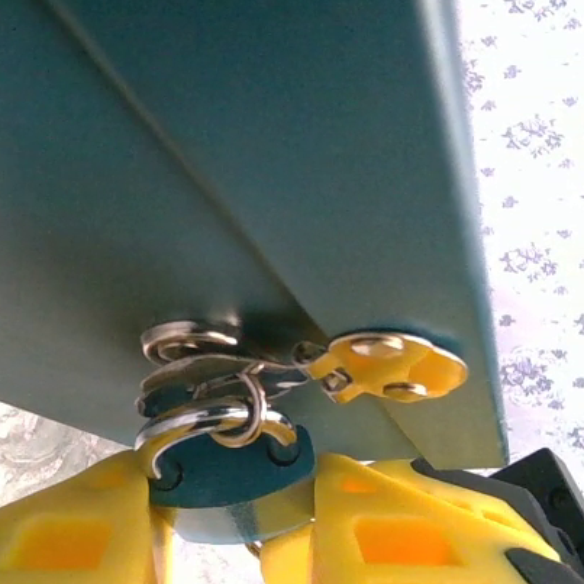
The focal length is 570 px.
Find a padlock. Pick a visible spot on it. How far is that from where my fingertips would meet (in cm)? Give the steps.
Where the fingertips would meet: at (233, 490), depth: about 9.3 cm
Padlock: at (220, 493), depth: about 7.9 cm
Forward = object depth - fingertip depth = 7.9 - 9.3 = -1.4 cm
Right of the fingertips: about -0.2 cm
Down from the fingertips: about -0.5 cm
Straight-line distance = sqrt(forward^2 + right^2 + down^2) = sqrt((-1.4)^2 + (-0.2)^2 + (-0.5)^2) = 1.5 cm
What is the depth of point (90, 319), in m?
0.075
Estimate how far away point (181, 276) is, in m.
0.064
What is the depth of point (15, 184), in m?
0.053
